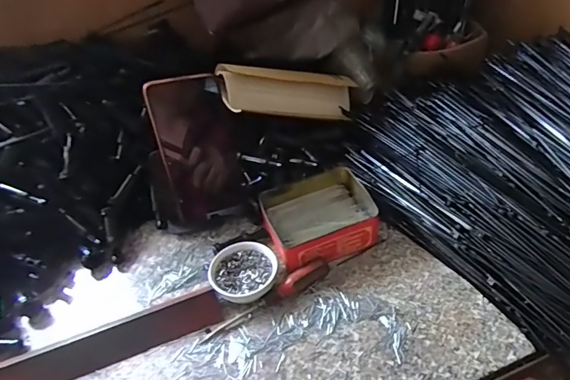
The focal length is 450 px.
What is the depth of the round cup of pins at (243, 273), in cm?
49.8
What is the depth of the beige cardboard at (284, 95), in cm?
64.1
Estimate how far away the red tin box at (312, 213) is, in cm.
54.0
